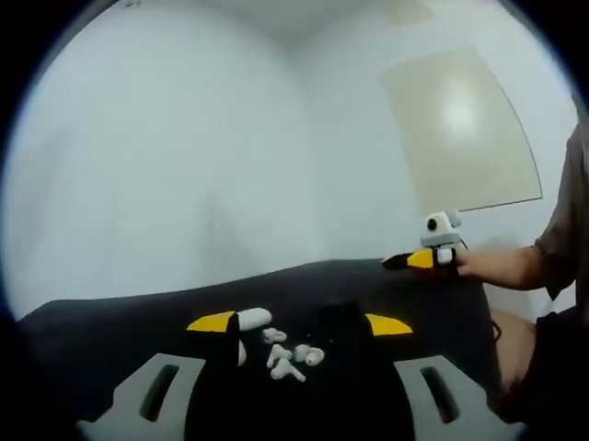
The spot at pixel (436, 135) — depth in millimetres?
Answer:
Approximately 588 millimetres
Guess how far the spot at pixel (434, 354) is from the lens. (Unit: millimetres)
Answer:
Approximately 116 millimetres
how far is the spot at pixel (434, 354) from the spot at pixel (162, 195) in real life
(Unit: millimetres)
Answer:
Approximately 720 millimetres
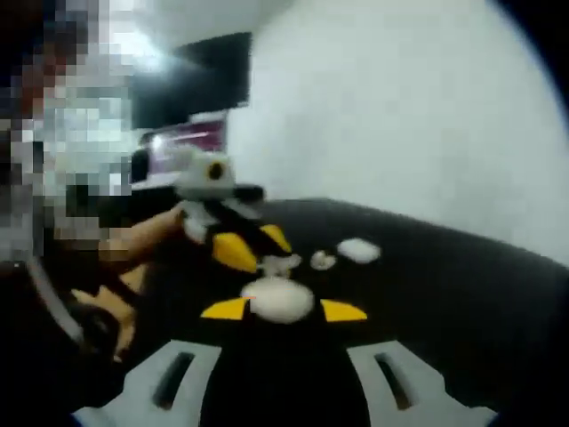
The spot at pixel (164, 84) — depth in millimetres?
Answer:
Approximately 555 millimetres
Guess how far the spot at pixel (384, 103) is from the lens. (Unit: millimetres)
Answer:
Approximately 524 millimetres
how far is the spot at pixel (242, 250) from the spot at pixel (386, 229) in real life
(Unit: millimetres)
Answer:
Approximately 363 millimetres
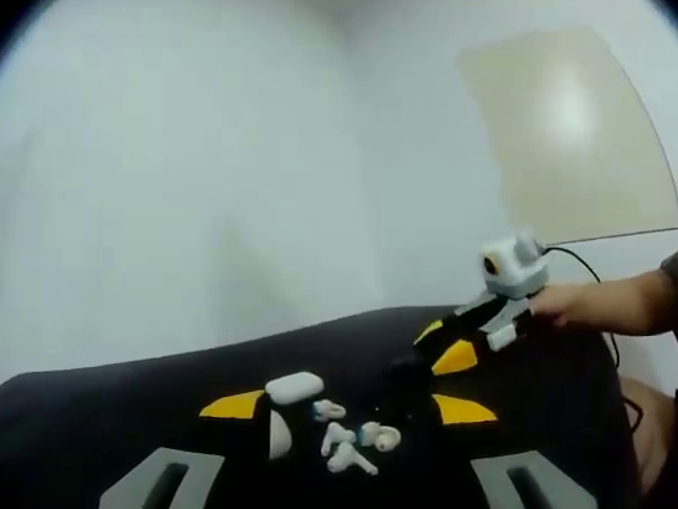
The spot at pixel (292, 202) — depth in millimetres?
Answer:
Approximately 777 millimetres
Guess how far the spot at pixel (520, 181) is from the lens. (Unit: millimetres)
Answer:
Approximately 623 millimetres
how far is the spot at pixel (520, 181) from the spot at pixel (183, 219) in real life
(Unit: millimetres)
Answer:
Approximately 919 millimetres
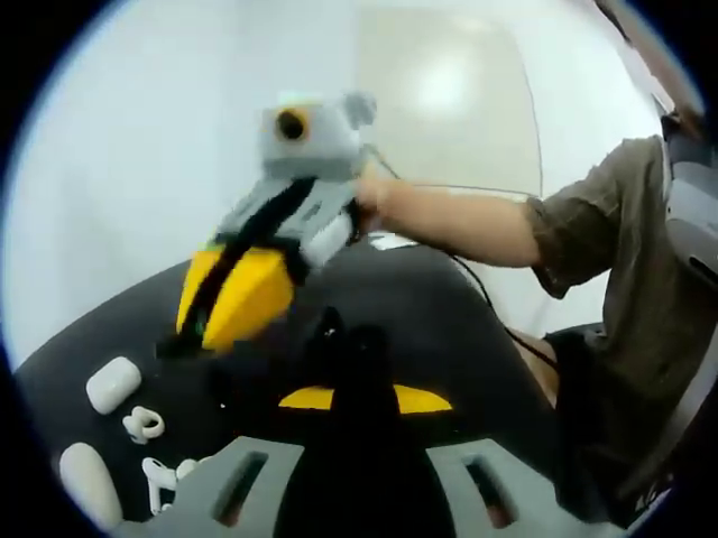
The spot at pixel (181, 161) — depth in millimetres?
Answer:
Approximately 485 millimetres
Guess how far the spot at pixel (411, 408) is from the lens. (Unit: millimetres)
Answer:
Approximately 78 millimetres
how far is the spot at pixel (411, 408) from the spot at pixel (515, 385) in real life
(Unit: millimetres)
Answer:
Approximately 91 millimetres
